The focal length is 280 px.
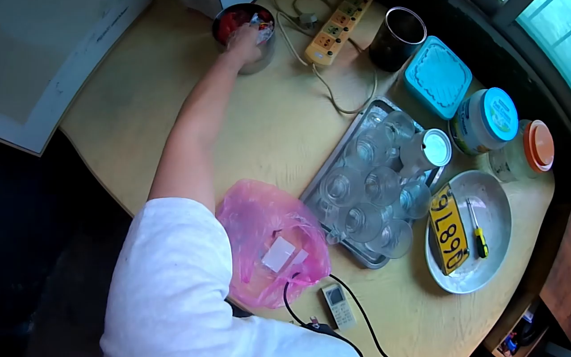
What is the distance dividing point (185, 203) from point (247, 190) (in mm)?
327

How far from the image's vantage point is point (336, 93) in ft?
2.044

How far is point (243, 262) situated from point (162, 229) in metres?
0.279

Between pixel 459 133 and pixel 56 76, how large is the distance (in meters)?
1.054

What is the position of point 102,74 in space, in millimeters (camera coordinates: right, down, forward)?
(-503, -283, 598)

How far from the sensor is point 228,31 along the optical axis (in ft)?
1.661

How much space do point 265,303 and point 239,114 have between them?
41.4cm

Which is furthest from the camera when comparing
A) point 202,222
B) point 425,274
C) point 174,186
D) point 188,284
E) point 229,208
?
point 425,274

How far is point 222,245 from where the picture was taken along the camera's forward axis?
0.226 m

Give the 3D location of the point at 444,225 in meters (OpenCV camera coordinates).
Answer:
(0.374, 0.114, 0.562)

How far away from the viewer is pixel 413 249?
59.0 centimetres

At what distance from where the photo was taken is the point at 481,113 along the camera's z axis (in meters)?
0.469

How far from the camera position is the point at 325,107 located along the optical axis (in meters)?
0.622

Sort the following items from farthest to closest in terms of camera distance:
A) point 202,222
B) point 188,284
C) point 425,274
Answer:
point 425,274 → point 202,222 → point 188,284

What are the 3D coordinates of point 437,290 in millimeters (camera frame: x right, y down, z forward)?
(392, 290, 587)

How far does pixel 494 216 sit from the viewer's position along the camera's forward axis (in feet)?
1.941

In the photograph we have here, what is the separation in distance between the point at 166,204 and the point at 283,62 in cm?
51.1

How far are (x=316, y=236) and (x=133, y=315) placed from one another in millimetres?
418

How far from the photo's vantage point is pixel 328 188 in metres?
0.611

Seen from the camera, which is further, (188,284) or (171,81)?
(171,81)

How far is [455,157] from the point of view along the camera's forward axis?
0.619m

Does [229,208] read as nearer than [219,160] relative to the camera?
Yes
